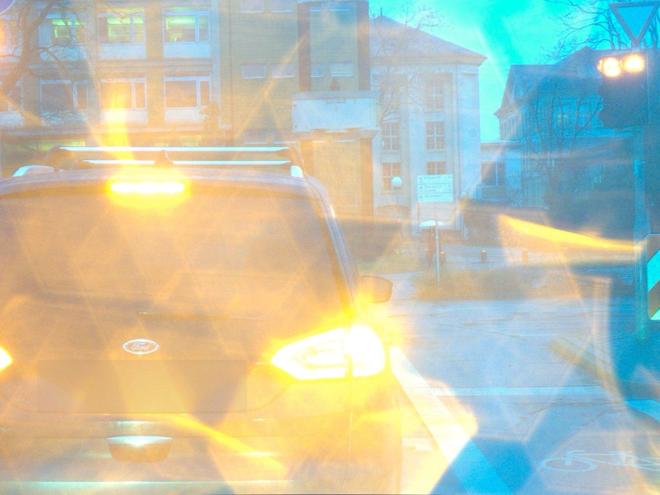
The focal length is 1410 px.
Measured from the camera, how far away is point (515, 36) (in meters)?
15.7

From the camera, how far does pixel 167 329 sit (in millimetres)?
4735

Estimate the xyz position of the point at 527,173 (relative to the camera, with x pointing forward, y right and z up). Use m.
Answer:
(12.68, 1.77, 0.66)

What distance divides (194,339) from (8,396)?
2.11 ft

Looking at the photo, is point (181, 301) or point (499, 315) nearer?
point (181, 301)

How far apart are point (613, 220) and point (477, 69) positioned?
151 inches

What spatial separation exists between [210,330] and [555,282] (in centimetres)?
830

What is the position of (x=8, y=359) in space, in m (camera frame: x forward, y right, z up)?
(4.70, -1.07, -0.37)

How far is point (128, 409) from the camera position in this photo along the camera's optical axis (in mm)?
4652

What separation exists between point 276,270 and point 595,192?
8132 millimetres

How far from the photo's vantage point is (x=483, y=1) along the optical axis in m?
15.6

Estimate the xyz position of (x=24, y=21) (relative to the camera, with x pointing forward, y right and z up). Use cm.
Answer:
(1261, -274, 201)

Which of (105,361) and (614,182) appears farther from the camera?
(614,182)

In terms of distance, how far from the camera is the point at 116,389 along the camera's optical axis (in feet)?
15.7

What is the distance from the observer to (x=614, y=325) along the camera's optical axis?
12.5m

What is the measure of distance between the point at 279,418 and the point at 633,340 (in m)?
8.31

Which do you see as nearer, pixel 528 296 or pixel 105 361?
pixel 105 361

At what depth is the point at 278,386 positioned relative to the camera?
15.5 ft

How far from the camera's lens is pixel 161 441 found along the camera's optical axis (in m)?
4.70

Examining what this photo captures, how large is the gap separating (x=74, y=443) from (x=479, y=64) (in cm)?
1174

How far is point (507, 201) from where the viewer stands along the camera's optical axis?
41.8 feet
